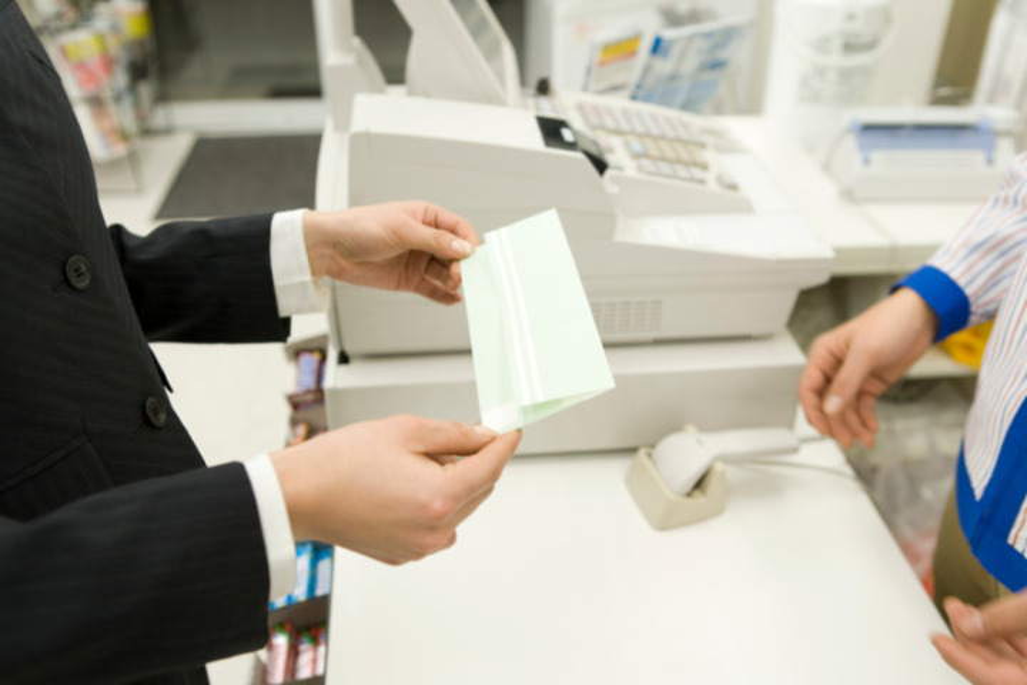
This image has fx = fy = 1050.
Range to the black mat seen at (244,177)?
262 centimetres.
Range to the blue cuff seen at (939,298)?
100 centimetres.
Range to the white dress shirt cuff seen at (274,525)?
67 centimetres.
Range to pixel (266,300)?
92 centimetres.
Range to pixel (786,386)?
110 centimetres.
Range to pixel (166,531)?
65 centimetres.
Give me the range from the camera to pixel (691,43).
147 centimetres.
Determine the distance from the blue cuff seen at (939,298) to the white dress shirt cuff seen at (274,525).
67 centimetres.
